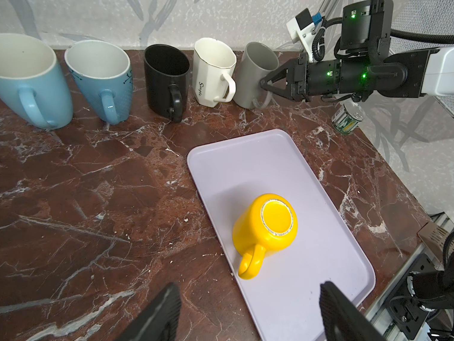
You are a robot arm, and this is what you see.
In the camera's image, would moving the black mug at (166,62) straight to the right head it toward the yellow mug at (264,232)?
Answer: yes
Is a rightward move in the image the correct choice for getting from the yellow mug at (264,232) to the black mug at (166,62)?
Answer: no
